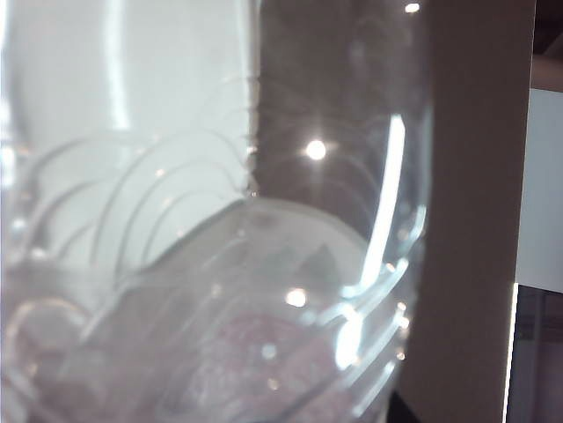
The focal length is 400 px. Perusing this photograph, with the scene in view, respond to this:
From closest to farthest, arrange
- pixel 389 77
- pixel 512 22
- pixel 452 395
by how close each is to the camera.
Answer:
pixel 452 395, pixel 512 22, pixel 389 77

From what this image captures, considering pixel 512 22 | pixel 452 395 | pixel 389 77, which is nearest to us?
pixel 452 395

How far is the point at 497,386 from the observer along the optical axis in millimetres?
352

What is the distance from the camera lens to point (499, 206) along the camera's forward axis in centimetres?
39.3

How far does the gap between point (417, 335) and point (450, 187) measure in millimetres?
149

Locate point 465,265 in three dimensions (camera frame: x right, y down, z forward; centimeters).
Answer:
(17.0, 5.3, 38.2)

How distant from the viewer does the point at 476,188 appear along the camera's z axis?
40.0cm

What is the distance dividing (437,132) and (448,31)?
0.408 feet

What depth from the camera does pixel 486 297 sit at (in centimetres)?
37.3

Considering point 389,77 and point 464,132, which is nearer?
point 464,132

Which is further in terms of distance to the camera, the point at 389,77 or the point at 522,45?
the point at 389,77

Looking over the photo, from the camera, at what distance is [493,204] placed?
394 mm

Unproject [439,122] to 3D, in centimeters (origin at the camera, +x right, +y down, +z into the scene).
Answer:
(16.1, -9.3, 42.3)

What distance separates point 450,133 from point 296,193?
18.8 cm

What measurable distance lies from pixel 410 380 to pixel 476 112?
0.905ft

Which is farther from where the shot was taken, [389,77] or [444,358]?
[389,77]

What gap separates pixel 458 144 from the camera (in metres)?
0.41

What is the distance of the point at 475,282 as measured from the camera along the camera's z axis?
1.238 ft

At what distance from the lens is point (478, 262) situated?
0.38 m

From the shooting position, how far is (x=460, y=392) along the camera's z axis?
35.2 centimetres

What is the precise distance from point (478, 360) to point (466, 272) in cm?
7.8

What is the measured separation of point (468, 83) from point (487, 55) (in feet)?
0.14

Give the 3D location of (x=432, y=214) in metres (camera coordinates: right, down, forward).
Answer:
(0.144, 0.004, 0.397)
